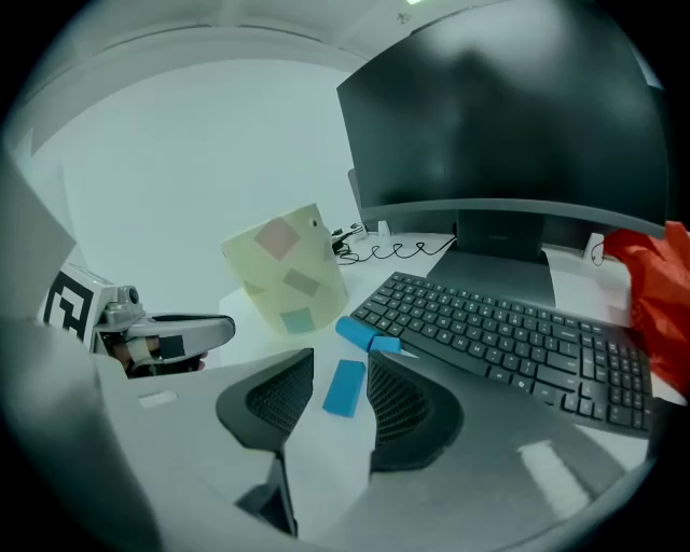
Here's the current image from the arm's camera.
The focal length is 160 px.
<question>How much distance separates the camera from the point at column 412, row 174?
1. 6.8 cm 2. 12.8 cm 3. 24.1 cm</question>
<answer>3</answer>
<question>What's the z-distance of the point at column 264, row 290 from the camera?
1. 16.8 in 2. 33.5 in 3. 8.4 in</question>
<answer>3</answer>
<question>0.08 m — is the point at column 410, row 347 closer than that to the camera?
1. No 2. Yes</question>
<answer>1</answer>
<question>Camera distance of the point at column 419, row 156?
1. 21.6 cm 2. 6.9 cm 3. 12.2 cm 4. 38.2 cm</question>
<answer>1</answer>
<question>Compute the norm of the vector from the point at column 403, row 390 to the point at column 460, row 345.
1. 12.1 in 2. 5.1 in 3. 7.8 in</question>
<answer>2</answer>
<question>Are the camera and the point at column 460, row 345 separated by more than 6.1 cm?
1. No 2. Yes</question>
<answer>2</answer>
